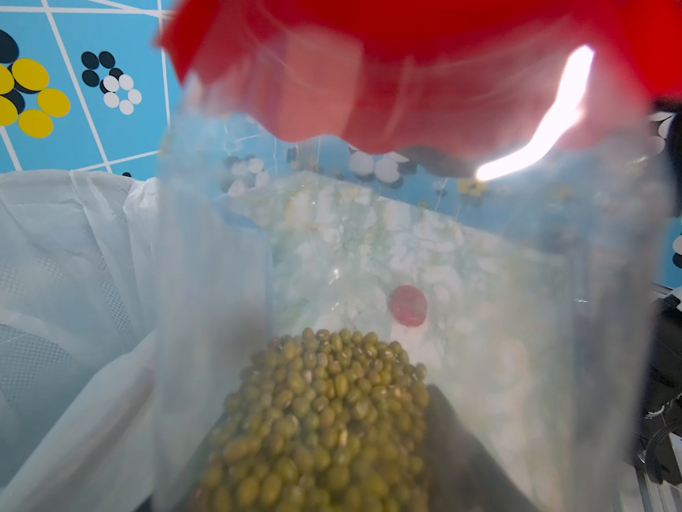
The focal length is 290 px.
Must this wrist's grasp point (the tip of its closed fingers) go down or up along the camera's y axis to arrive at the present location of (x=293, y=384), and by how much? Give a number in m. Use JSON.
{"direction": "up", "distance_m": 0.023}

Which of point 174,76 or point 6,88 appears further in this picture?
point 174,76

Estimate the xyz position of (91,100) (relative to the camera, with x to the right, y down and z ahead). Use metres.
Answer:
(-0.367, -0.213, 0.396)

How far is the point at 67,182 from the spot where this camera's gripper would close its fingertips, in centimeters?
23.6

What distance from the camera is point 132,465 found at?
5.9cm

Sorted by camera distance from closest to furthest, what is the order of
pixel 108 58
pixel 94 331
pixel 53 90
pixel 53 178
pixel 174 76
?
1. pixel 53 178
2. pixel 94 331
3. pixel 53 90
4. pixel 108 58
5. pixel 174 76

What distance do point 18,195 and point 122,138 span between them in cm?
32.6

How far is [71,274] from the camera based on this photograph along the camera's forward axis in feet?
0.742

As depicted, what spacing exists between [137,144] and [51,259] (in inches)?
13.42

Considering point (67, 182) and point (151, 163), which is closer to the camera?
point (67, 182)

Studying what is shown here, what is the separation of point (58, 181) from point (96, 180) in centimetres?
2.5

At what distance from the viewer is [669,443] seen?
1.183 feet

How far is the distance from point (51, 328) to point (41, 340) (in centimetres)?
1.2

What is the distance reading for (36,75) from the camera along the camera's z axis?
0.338m

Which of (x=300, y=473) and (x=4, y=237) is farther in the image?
(x=4, y=237)

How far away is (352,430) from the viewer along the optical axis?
0.053 meters

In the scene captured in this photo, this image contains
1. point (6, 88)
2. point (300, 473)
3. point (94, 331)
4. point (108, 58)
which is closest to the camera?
point (300, 473)

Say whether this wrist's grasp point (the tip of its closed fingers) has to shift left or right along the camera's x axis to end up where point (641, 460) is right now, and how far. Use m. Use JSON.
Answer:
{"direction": "right", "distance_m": 0.361}

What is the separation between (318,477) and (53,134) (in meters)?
0.546

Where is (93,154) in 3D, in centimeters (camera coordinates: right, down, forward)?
(-38.4, -14.8, 42.4)

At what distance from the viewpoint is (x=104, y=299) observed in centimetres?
24.5

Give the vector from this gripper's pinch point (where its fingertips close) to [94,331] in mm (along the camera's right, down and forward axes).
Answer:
(-225, 19, 162)

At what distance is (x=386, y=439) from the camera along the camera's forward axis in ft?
0.217

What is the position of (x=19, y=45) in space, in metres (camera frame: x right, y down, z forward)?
(-0.385, -0.234, 0.317)

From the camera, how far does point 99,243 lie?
213 millimetres

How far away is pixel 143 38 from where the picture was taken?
0.421 m

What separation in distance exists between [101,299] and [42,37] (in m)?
0.341
